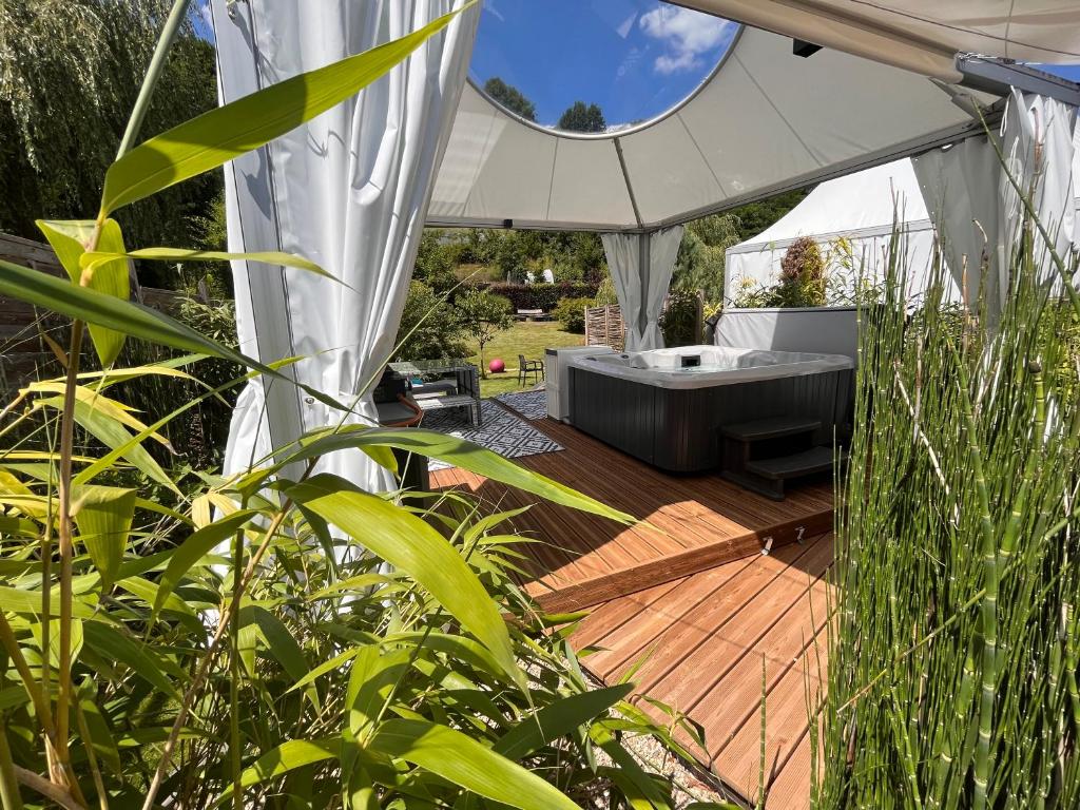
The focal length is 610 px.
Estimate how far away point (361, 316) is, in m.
2.374
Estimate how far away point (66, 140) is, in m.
5.385
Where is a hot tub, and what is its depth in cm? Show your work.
Location: (701, 398)
Edges: (572, 408), (852, 387)
Size in pixels = sqrt((852 - 572)**2 + (408 - 387)**2) = 281 px
True size ~ 210.2 cm
Depth = focal length * true size / size in pixels = 610 * 210.2 / 281 = 456.3 cm
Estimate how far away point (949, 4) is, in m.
2.696
